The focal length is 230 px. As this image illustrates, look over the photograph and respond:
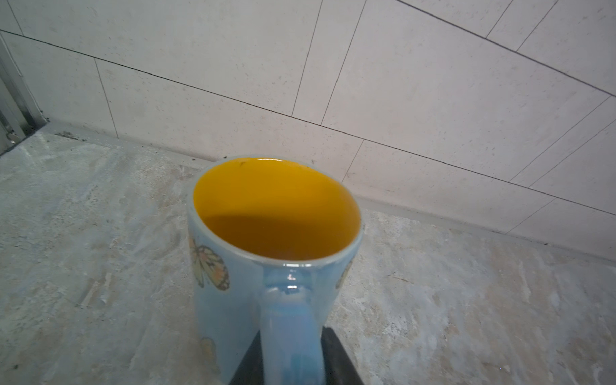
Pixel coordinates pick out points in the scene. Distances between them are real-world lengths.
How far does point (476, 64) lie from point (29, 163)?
17.96 inches

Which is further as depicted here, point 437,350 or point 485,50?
point 485,50

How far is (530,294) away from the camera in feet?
1.023

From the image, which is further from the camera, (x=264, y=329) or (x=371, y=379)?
(x=371, y=379)

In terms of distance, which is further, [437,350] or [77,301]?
[437,350]

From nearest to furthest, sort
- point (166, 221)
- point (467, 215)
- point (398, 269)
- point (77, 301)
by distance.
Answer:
point (77, 301), point (166, 221), point (398, 269), point (467, 215)

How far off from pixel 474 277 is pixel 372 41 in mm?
293

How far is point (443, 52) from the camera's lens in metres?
0.244

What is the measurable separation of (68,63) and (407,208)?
46.4 cm

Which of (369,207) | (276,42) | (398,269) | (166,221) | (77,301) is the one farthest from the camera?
(369,207)

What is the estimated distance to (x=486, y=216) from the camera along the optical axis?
1.323 feet

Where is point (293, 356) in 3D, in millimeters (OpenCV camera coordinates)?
(-4, 45, 63)

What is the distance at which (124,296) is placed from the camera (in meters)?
0.159

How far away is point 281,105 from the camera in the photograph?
0.270m

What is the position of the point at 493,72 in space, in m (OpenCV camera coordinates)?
(0.195, -0.116, 0.259)

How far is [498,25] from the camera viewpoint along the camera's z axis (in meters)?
0.232

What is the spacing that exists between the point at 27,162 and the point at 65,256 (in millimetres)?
118

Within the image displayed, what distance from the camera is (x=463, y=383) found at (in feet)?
0.659

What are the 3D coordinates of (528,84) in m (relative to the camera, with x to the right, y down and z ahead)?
(0.238, -0.108, 0.267)

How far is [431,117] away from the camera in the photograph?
28.7 centimetres

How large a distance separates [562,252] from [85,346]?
0.653 m

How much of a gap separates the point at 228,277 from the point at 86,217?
0.656 ft

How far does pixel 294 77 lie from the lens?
252mm
